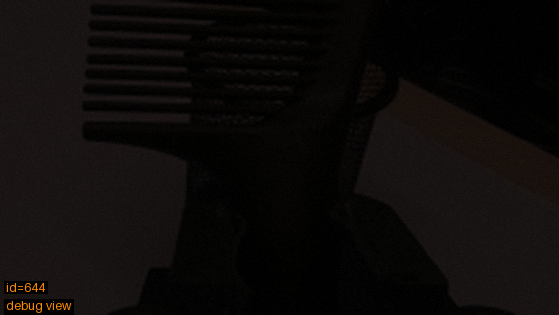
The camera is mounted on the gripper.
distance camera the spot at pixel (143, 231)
11.1 in
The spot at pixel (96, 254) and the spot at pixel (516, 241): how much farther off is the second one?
2.2 in
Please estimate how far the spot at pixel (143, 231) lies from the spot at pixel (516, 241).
8.0 in
